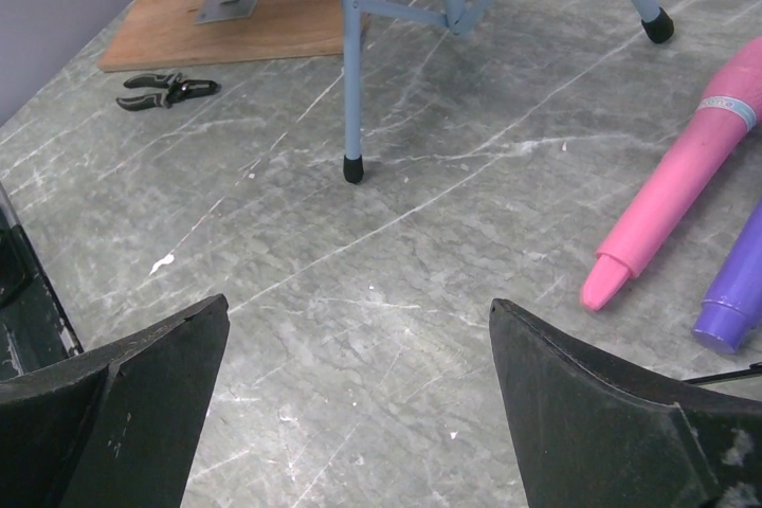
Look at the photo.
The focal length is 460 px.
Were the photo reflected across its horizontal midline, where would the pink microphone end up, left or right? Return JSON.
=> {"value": "right"}
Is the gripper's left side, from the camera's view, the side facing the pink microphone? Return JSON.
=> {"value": "no"}
